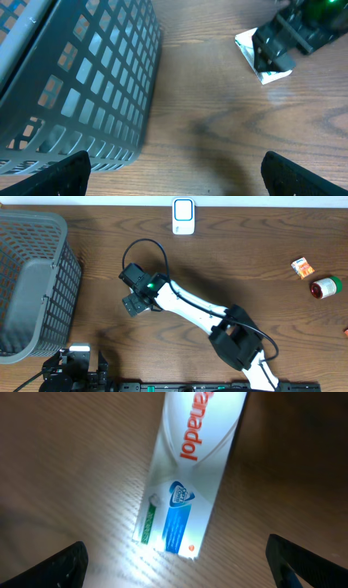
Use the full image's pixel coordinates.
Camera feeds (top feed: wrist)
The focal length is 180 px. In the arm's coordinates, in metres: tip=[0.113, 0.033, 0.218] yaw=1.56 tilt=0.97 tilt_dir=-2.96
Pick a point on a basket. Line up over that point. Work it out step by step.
Basket: pixel (81, 82)
Going straight down, the gripper lands at: (211, 182)
Offset right in the picture ≈ -0.101 m
Offset up in the picture ≈ 0.080 m
Picture right, in the arm's axes = (cos(yaw), sin(yaw)) = (cos(1.56), sin(1.56)) = (0.011, 1.000)
Picture up, in the arm's axes = (-sin(yaw), cos(yaw)) = (-1.000, 0.011)
Move = offset right × picture right + offset up × picture up = -0.101 × (0.011, 1.000) + 0.080 × (-1.000, 0.011) = (-0.081, -0.100) m
Goal = tip + move = (0.113, 0.033) + (-0.081, -0.100) = (0.032, -0.067) m
Length of the move = √((-0.081)² + (-0.100)²) = 0.129 m
Lined up before the move (within 0.02 m)? 0.129 ≥ 0.02, so no
